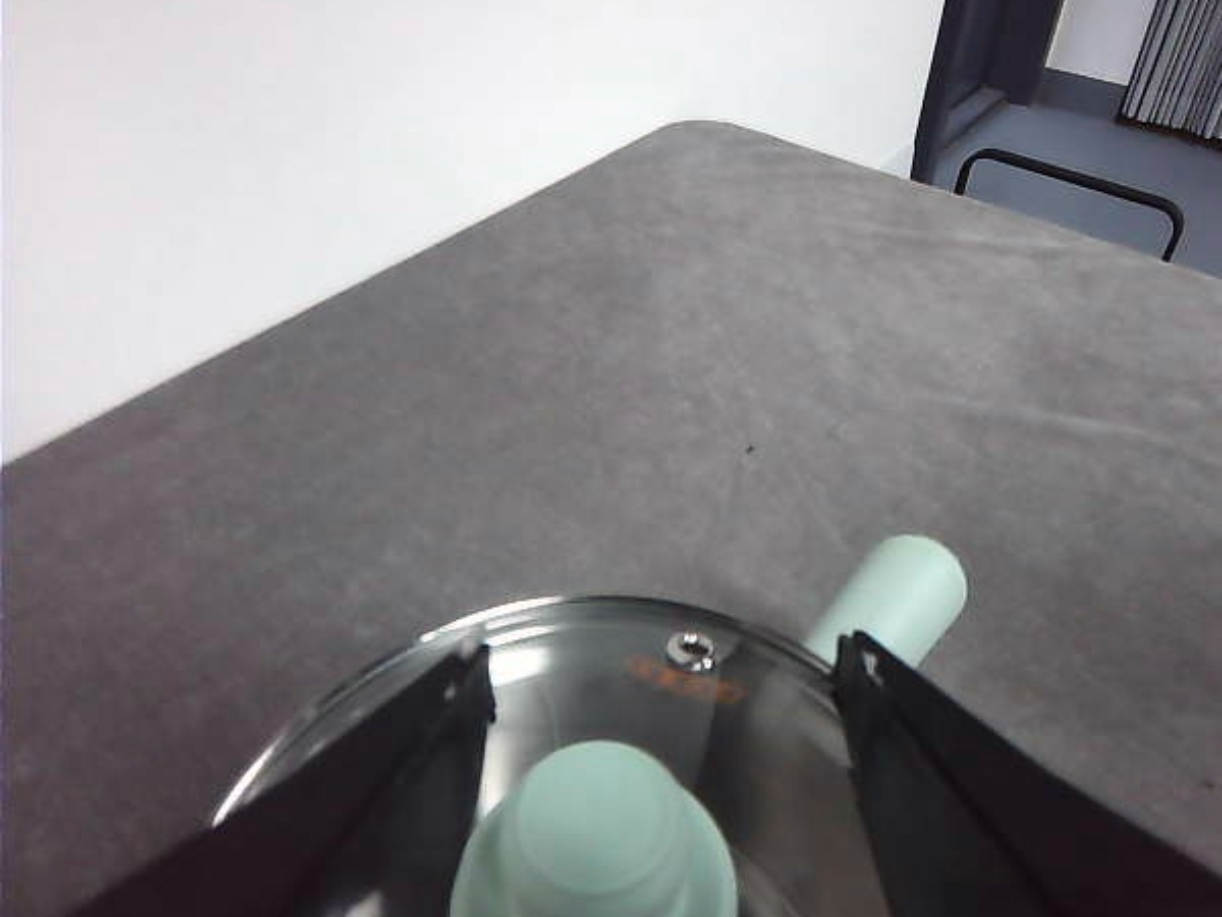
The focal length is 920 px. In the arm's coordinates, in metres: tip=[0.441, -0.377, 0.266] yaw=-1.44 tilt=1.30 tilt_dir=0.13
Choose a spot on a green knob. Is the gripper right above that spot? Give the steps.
Green knob: at (591, 850)
Where the gripper would land: (676, 844)
Gap right in the picture ≈ -0.012 m
Gap up in the picture ≈ -0.002 m
Picture right, in the arm's axes = (cos(yaw), sin(yaw)) = (cos(-1.44), sin(-1.44)) = (0.130, -0.991)
Picture up, in the arm's axes = (-sin(yaw), cos(yaw)) = (0.991, 0.130)
Move = gap right × picture right + gap up × picture up = -0.012 × (0.130, -0.991) + (-0.002) × (0.991, 0.130) = (-0.004, 0.012) m
Goal = tip + move = (0.441, -0.377) + (-0.004, 0.012) = (0.437, -0.365) m
Length of the move = √((-0.004)² + 0.012²) = 0.013 m
Lined up (within 0.02 m)? 0.013 < 0.02, so yes
